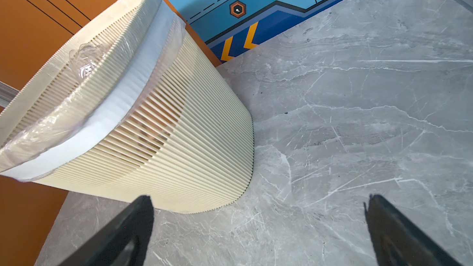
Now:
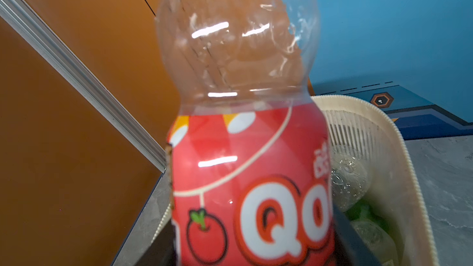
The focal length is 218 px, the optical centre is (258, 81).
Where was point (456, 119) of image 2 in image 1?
[297, 8]
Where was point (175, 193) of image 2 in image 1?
moved
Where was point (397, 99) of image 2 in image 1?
[248, 4]
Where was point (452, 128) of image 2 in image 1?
[298, 18]
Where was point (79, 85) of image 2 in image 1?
out of view
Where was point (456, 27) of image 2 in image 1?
out of view
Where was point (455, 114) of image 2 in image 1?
[294, 5]
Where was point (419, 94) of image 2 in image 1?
out of view
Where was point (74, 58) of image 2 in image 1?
out of view
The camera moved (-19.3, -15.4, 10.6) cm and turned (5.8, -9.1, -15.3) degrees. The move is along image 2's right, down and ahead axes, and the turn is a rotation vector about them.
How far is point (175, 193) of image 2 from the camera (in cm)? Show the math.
Match in image 1: it moved, so can't triangulate
Depth ~ 6.2 cm
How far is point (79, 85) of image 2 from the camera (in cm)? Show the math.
Match in image 1: out of view, so can't triangulate
Depth ~ 62.8 cm
